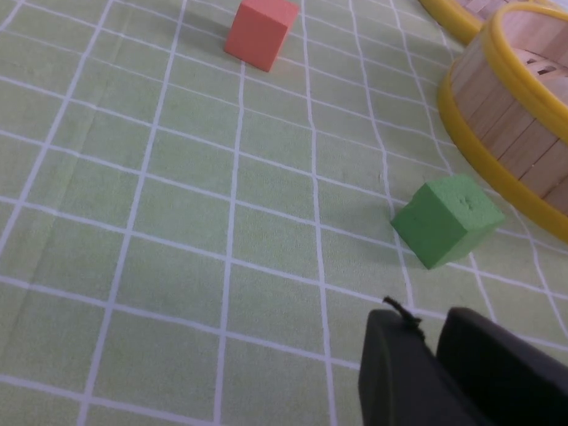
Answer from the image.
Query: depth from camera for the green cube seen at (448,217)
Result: 28.3 centimeters
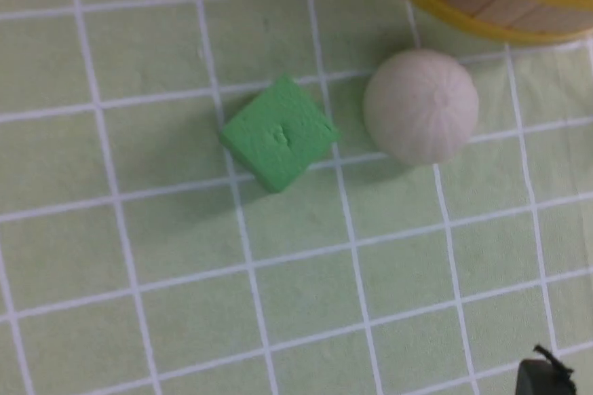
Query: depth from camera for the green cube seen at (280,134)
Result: 24.5 centimeters
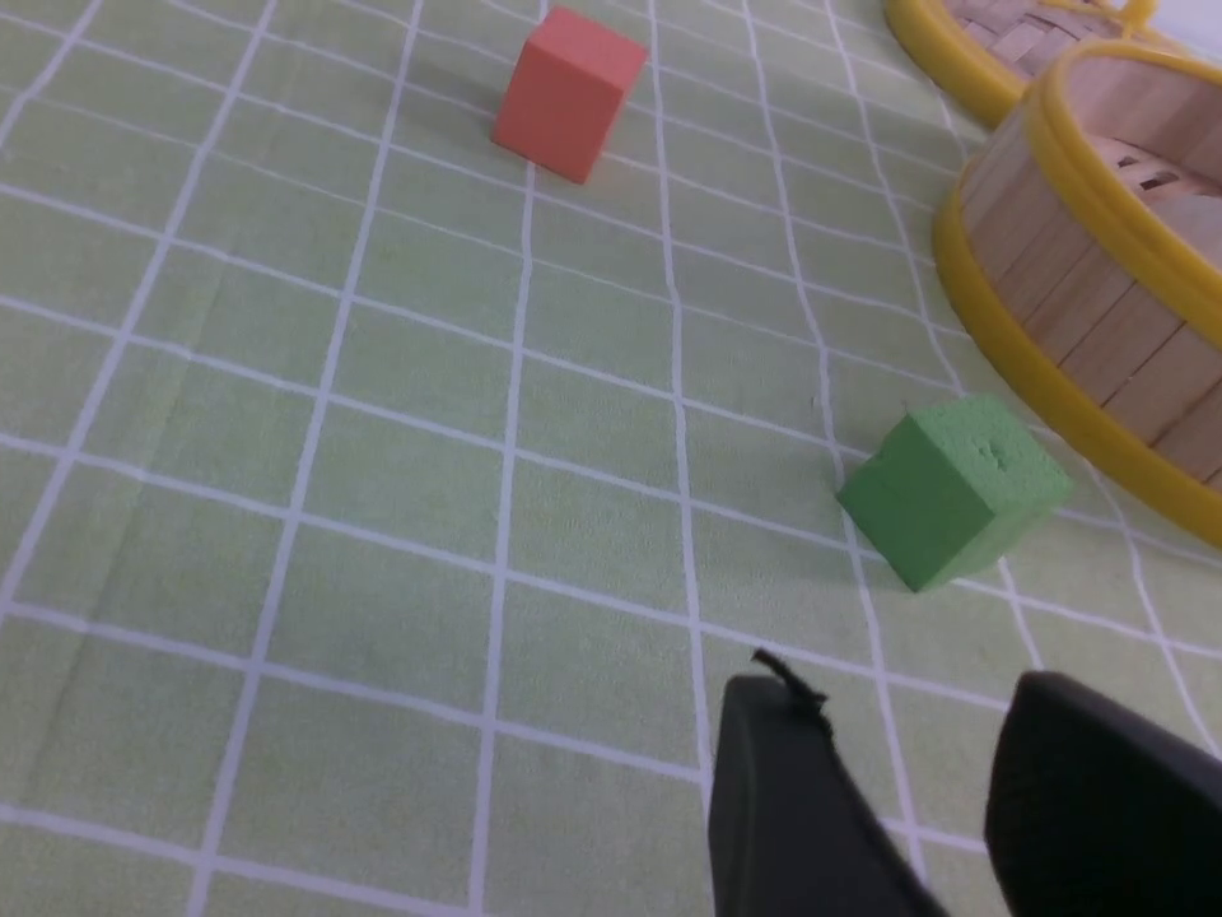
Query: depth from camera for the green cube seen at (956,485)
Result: 28.3 centimeters
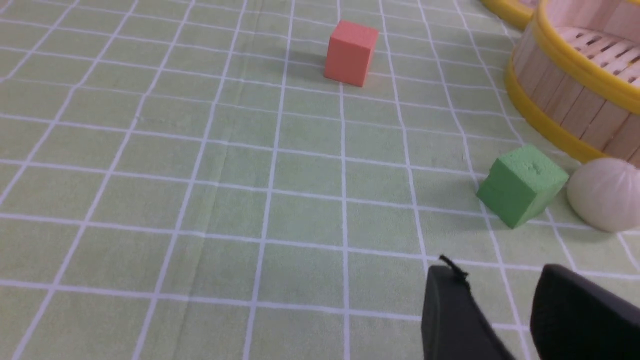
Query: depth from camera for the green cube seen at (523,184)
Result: 28.0 centimeters
